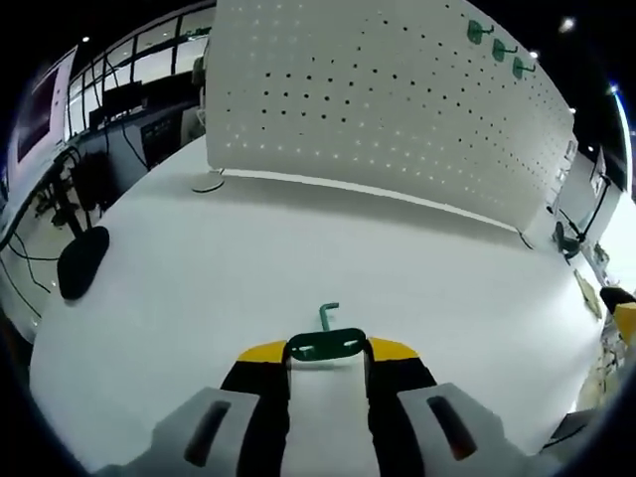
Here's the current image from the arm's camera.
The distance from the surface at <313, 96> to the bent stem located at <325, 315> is 245 mm.
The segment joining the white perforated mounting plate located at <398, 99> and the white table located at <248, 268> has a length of 266 mm.
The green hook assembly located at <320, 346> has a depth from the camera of 102 mm.
